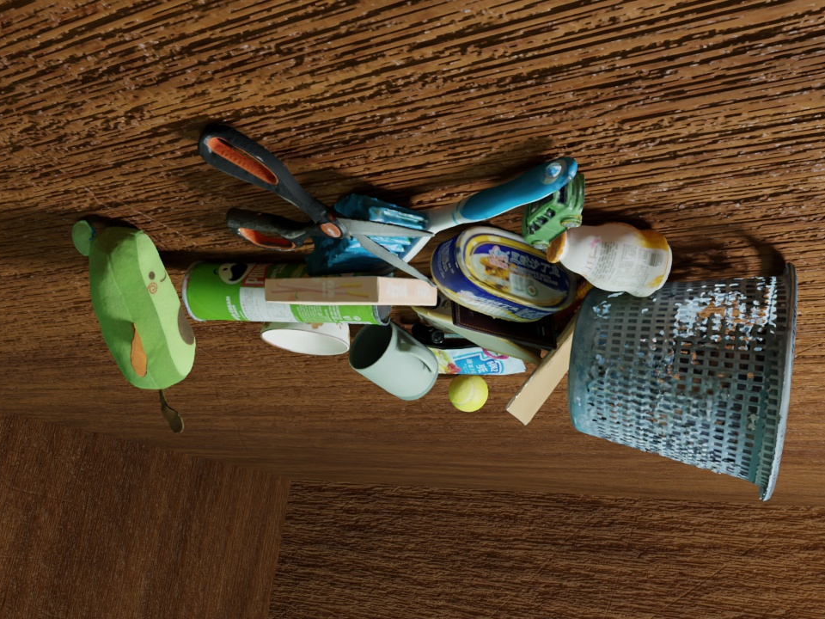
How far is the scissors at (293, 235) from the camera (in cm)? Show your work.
Edge pixels: (204, 159), (428, 278)
True size across the line of sight ≈ 21.4 cm
Size in pixels = √((428 - 204)² + (278 - 159)²) = 254 px
Focal length ≈ 790 px
Depth = focal length × true size / size in pixels = 790 × 21.4 / 254 = 66.6 cm
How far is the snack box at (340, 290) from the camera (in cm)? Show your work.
Edge pixels: (264, 290), (437, 290)
True size across the line of sight ≈ 17.0 cm
Size in pixels = 437 - 264 = 173 px
Depth = focal length × true size / size in pixels = 790 × 17.0 / 173 = 77.6 cm
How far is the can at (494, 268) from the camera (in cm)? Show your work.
Edge pixels: (434, 251), (574, 299)
True size across the line of sight ≈ 14.6 cm
Size in pixels = √((574 - 434)² + (299 - 251)²) = 148 px
Depth = focal length × true size / size in pixels = 790 × 14.6 / 148 = 77.9 cm
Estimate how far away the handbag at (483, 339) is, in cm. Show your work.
Edge pixels: (412, 306), (540, 361)
True size across the line of sight ≈ 16.8 cm
Size in pixels = √((540 - 412)² + (361 - 306)²) = 139 px
Depth = focal length × true size / size in pixels = 790 × 16.8 / 139 = 95.5 cm
